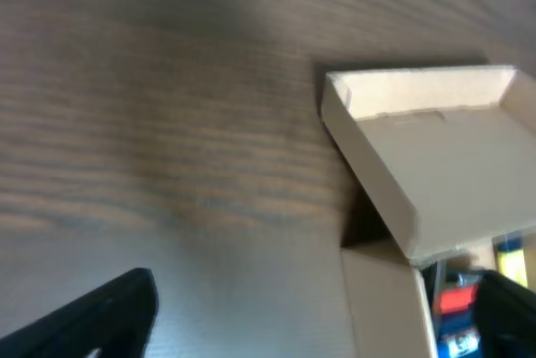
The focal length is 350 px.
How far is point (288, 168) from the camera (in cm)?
27.9
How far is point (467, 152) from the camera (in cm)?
28.3
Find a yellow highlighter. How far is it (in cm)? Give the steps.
Location: (508, 249)
Edge pixels: (497, 266), (524, 262)
Size in the image = sqrt((524 - 497)^2 + (266 - 262)^2) = 27 px
Physical size: about 2.6 cm
Distance = focal length * physical size / size in the image = 350 * 2.6 / 27 = 33.7 cm
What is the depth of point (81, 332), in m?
0.07
